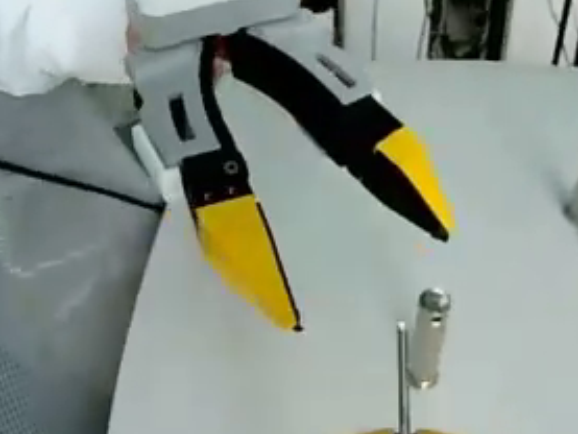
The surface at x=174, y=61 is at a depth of 17.5 centimeters.
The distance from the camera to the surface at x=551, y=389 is 18.6 centimeters.
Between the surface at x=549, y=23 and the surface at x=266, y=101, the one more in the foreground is the surface at x=266, y=101.
